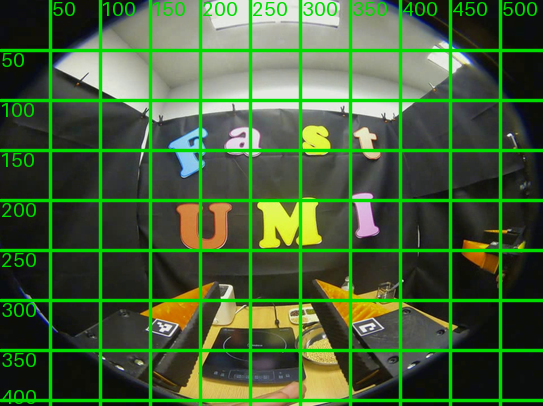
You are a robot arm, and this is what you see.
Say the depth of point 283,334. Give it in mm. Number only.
480

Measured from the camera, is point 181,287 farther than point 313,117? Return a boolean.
false

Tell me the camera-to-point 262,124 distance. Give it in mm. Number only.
1121

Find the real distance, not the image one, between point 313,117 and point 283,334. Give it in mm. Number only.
1432

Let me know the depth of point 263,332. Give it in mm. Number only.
495

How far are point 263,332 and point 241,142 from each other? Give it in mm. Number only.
1153

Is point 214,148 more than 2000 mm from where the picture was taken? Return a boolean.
false

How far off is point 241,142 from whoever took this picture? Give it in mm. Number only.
1080

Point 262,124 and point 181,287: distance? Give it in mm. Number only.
1270

